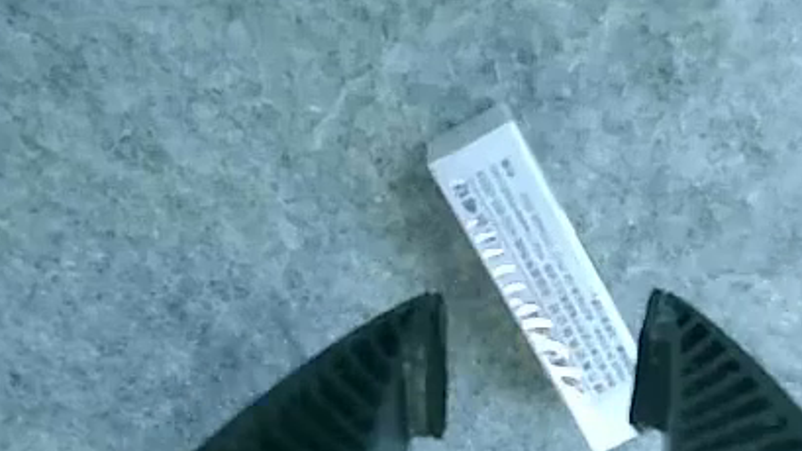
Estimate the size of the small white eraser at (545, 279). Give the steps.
True span ≈ 6.1 cm
Endpoints: (461, 126), (633, 439)
Span in pixels = √((633 − 461)² + (439 − 126)²) = 357 px
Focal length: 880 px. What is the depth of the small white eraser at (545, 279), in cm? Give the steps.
Depth = focal length × true span / span in pixels = 880 × 6.1 / 357 = 15.0 cm
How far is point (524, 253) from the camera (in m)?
0.14
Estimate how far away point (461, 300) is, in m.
0.16
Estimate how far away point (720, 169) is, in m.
0.15
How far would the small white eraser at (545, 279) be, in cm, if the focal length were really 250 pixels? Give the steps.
Depth = focal length × true span / span in pixels = 250 × 6.1 / 357 = 4.3 cm
